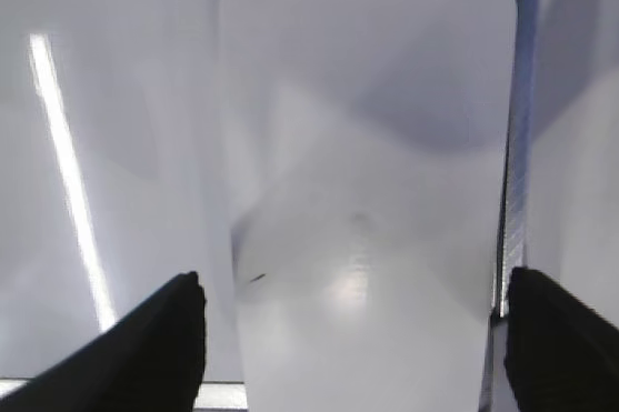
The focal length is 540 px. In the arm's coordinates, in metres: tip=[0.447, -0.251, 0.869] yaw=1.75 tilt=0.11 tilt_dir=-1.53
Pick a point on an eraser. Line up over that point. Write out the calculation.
Eraser: pixel (367, 200)
Spot straight below the gripper: (356, 282)
Offset right in the image ≈ 0.002 m
Offset up in the image ≈ 0.021 m
Image right, in the arm's axes = (cos(yaw), sin(yaw)) = (cos(1.75), sin(1.75)) = (-0.178, 0.984)
Image up, in the arm's axes = (-sin(yaw), cos(yaw)) = (-0.984, -0.178)
Move = offset right · image right + offset up · image up = 0.002 · (-0.178, 0.984) + 0.021 · (-0.984, -0.178) = (-0.021, -0.002) m
New position = tip + move = (0.447, -0.251) + (-0.021, -0.002) = (0.426, -0.253) m
Distance to move = √((-0.021)² + (-0.002)²) = 0.021 m
Lined up before moving (within 0.02 m)? 0.021 ≥ 0.02, so no
